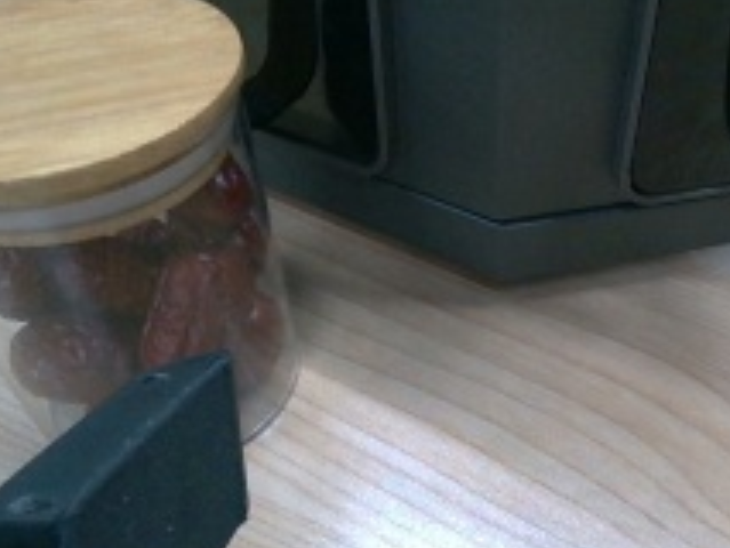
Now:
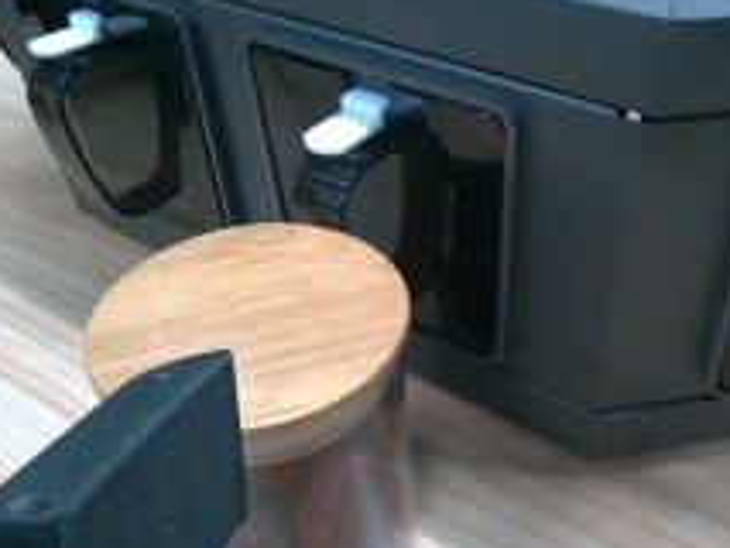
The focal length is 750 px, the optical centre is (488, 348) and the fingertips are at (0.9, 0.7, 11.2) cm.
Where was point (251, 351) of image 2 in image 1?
[32, 102]
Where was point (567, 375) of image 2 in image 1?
[460, 181]
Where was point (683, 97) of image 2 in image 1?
out of view
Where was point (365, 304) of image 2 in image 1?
[187, 55]
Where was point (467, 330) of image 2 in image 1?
[350, 135]
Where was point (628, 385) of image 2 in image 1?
[531, 190]
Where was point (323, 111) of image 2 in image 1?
out of view
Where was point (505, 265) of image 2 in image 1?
[382, 52]
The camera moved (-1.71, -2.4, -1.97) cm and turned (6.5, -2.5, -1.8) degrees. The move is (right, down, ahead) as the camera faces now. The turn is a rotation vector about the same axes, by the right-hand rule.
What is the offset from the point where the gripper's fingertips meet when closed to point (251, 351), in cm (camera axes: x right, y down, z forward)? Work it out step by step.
Match in image 1: (32, 102)
Lens distortion: small
Corrected for the turn = (32, 102) rotated by (-6.5, 2.5, 1.8) degrees = (95, 185)
Parallax in y = 185 − 351 = -166 px
Pixels from centre = 185 − 348 = -163 px
Depth = (focal length × move down − pixels from centre × move ahead) ÷ parallax = (750 × (-2.4) − (-163) × (-1.97)) ÷ (-166) = (-1800 − 321.11) ÷ (-166) = -2121.11 ÷ (-166) = 12.8 cm
Right of the camera = (x − centre x) × depth ÷ focal length = (251 − 488) × 12.8 ÷ 750 = -4.0 cm
Down from the camera = (y − centre y) × depth ÷ focal length = (351 − 348) × 12.8 ÷ 750 = 0.1 cm
Offset = (right, down, depth) − fingertips = (-4.0, 0.1, 12.8) − (0.9, 0.7, 11.2) = (-4.9, -0.6, 1.6) cm
Would the fingertips close on that exact spot? no
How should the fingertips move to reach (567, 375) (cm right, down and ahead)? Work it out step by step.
Match in image 1: (460, 181)
Lens distortion: small
Corrected for the turn = (460, 181) rotated by (-6.5, 2.5, 1.8) degrees = (497, 268)
Parallax in y = 268 − 375 = -107 px
Pixels from centre = 268 − 348 = -80 px
Depth = (focal length × move down − pixels from centre × move ahead) ÷ parallax = (750 × (-2.4) − (-80) × (-1.97)) ÷ (-107) = (-1800 − 157.6) ÷ (-107) = -1957.6 ÷ (-107) = 18.3 cm
Right of the camera = (x − centre x) × depth ÷ focal length = (567 − 488) × 18.3 ÷ 750 = 1.9 cm
Down from the camera = (y − centre y) × depth ÷ focal length = (375 − 348) × 18.3 ÷ 750 = 0.7 cm
Offset = (right, down, depth) − fingertips = (1.9, 0.7, 18.3) − (0.9, 0.7, 11.2) = (1.0, 0.0, 7.1) cm
Would the fingertips close on that exact spot? no
